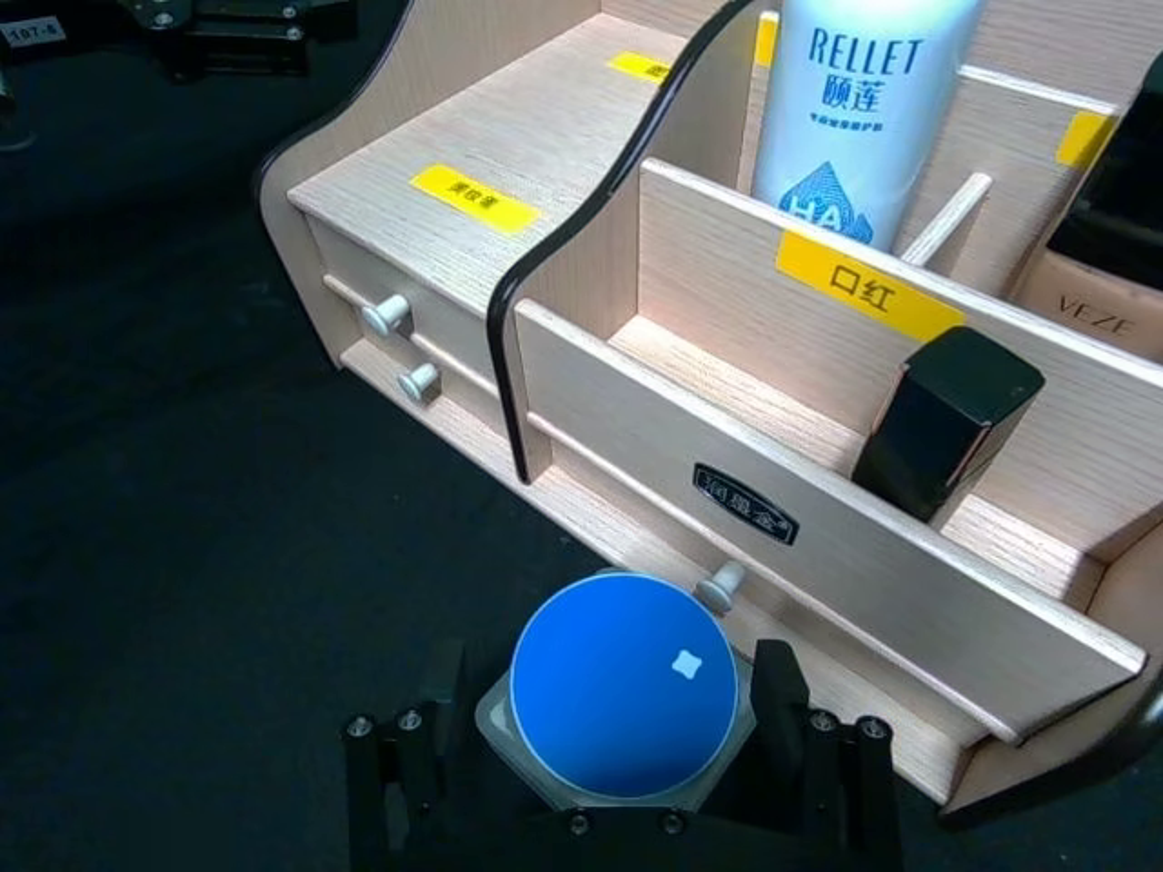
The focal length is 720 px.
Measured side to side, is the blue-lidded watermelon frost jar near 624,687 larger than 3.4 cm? Yes
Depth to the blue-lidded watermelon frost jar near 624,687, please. Around 16.8 cm
